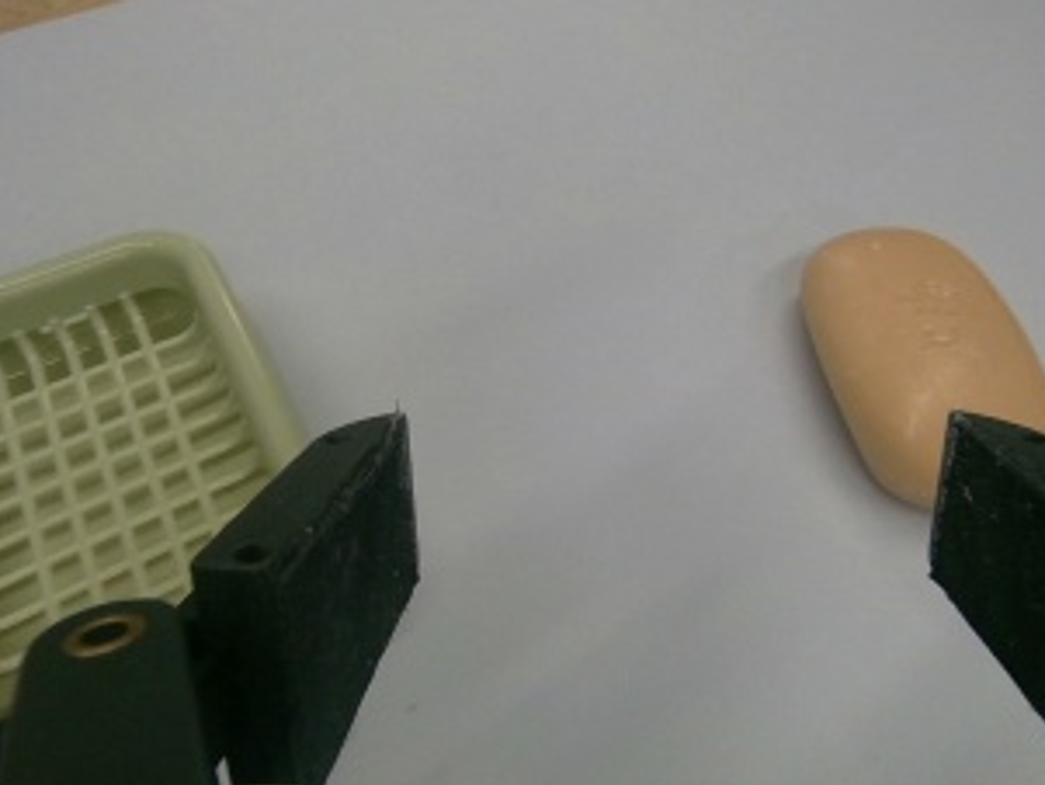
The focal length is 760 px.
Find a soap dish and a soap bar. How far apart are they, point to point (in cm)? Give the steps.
Soap dish: pixel (57, 463), depth: about 17.7 cm
Soap bar: pixel (925, 359), depth: about 19.1 cm
Offset in the image plane: about 21.3 cm
Depth offset = 19.1 - 17.7 = 1.4 cm
Total distance = sqrt(offset in the image plane^2 + depth offset^2) = sqrt(21.3^2 + 1.4^2) = 21.3 cm
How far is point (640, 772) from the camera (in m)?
0.16
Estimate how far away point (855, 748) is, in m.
0.16
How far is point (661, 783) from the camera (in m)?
0.16
